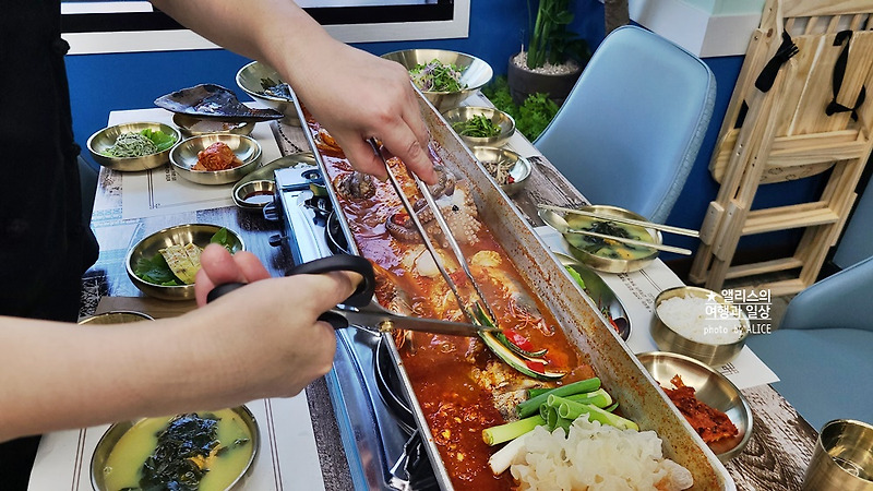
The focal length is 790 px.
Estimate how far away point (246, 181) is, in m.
1.018
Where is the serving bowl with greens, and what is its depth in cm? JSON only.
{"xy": [175, 259], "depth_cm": 83.4}
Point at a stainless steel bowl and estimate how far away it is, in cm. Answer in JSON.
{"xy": [706, 394], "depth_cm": 71.0}
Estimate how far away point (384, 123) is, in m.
0.700
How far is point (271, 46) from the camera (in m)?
0.714
